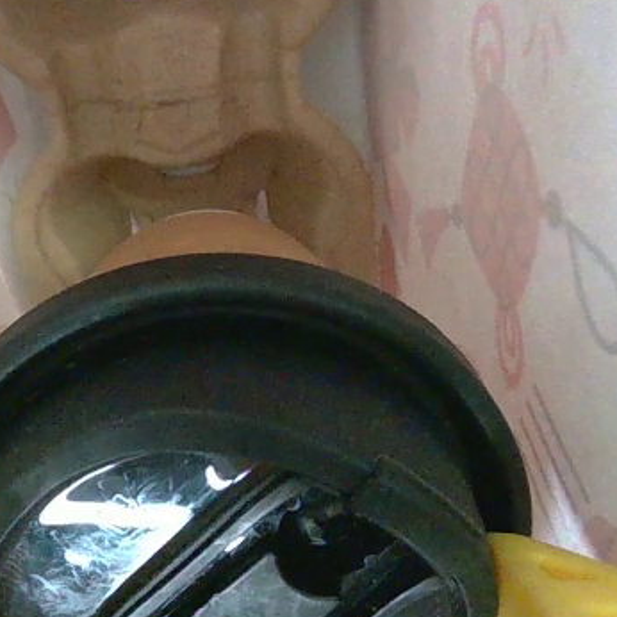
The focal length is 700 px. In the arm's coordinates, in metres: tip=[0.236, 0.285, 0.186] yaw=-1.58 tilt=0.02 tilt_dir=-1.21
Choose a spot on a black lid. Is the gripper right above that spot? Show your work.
Black lid: at (218, 494)
Spot straight below the gripper: (218, 580)
Gap right in the picture ≈ 0.000 m
Gap up in the picture ≈ 0.022 m
Picture right, in the arm's axes = (cos(yaw), sin(yaw)) = (cos(-1.58), sin(-1.58)) = (-0.009, -1.000)
Picture up, in the arm's axes = (-sin(yaw), cos(yaw)) = (1.000, -0.009)
Move = gap right · picture right + gap up · picture up = 0.000 · (-0.009, -1.000) + 0.022 · (1.000, -0.009) = (0.022, 0.000) m
Goal = tip + move = (0.236, 0.285) + (0.022, 0.000) = (0.258, 0.285) m
Length of the move = √(0.022² + 0.000²) = 0.022 m
Lined up (within 0.02 m)? 0.022 ≥ 0.02, so no
